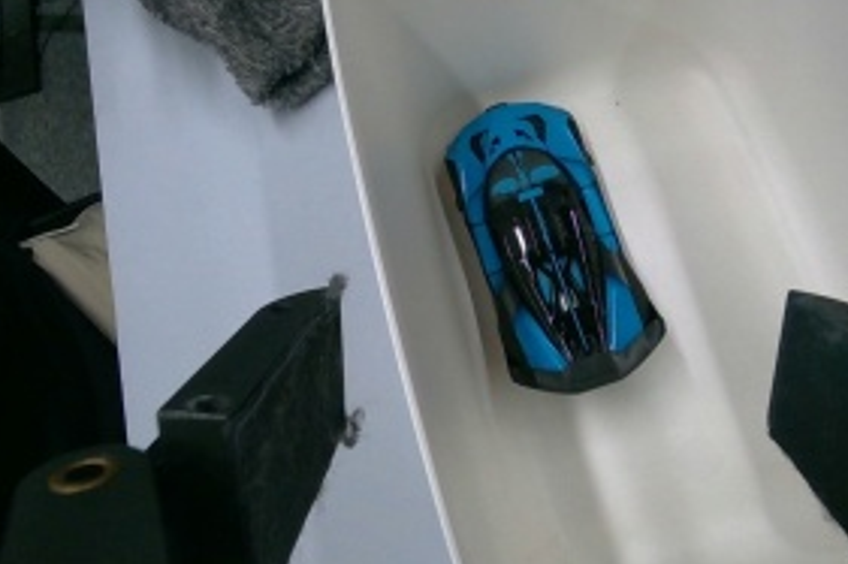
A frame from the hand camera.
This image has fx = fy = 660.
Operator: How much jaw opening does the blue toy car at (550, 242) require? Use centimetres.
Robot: It's about 6.3 centimetres across.
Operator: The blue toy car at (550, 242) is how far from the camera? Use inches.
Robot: Approximately 11.4 inches.
